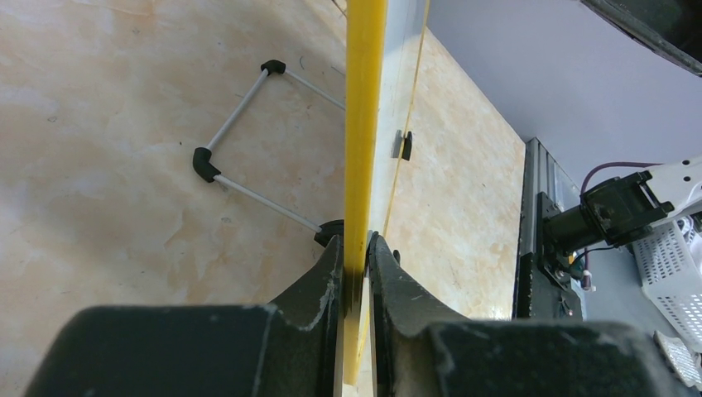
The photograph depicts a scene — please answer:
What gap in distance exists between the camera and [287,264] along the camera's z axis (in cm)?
25.0

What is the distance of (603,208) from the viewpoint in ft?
1.595

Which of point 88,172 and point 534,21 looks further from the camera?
point 534,21

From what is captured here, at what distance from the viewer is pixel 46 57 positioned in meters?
0.211

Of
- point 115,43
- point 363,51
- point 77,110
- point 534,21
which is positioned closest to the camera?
point 363,51

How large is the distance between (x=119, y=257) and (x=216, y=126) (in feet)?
0.386

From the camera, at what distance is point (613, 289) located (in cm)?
65.9

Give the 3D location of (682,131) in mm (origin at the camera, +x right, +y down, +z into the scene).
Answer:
(643, -132, 698)

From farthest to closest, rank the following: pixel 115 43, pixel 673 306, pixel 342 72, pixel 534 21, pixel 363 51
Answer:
pixel 673 306 → pixel 534 21 → pixel 342 72 → pixel 115 43 → pixel 363 51

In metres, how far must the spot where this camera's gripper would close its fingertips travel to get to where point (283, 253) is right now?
0.116

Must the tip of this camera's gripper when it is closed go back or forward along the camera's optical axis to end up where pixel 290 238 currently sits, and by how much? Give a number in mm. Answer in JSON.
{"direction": "forward", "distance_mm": 112}

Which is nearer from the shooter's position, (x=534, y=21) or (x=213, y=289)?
(x=213, y=289)

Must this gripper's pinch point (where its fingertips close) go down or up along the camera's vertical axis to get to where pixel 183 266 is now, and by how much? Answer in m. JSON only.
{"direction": "down", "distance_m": 0.020}

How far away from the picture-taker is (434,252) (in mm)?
367

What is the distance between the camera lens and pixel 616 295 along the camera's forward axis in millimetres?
652

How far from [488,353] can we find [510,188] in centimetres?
59.4

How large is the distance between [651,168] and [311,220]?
462mm

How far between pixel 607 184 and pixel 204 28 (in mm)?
527

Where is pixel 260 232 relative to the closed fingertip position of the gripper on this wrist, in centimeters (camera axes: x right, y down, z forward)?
(-6.7, 0.4, 9.8)

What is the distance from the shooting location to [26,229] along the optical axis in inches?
6.62

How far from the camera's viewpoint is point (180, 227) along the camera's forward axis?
214 mm

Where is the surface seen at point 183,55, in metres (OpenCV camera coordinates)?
(-0.136, -0.112, 0.277)

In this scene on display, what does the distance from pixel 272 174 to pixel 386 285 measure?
202 millimetres

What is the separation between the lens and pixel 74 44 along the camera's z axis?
8.87 inches

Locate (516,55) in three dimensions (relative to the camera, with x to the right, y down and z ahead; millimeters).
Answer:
(330, -297, 733)

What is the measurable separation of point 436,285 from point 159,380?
1.098ft

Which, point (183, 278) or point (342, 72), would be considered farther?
point (342, 72)
